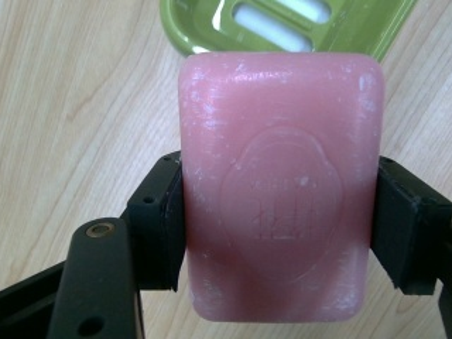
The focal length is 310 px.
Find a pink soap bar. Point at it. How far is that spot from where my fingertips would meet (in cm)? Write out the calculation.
Where the fingertips would meet: pixel (270, 175), depth ≈ 11.2 cm
Pink soap bar: pixel (281, 109), depth ≈ 7.4 cm
Ahead = object depth - fingertip depth = 7.4 - 11.2 = -3.8 cm
Right of the fingertips ≈ -0.1 cm
Down from the fingertips ≈ -1.6 cm
Distance = √(ahead² + right² + down²) = √((-3.8)² + (-0.1)² + (-1.6)²) = 4.1 cm
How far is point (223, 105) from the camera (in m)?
0.07
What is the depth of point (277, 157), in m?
0.08
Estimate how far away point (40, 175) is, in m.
0.18
